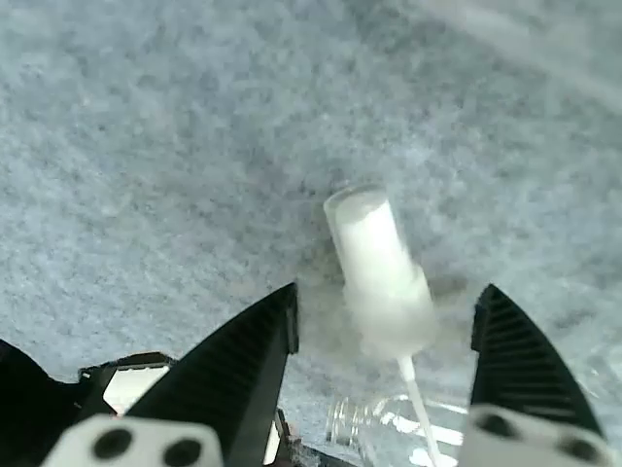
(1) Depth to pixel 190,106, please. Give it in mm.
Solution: 116 mm
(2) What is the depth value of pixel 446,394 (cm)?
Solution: 19.2 cm
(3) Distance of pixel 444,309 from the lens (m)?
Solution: 0.152 m
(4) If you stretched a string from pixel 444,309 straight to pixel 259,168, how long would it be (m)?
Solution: 0.080 m
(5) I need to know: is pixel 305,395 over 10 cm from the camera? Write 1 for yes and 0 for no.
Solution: 1
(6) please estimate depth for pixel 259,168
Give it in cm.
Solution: 12.6 cm
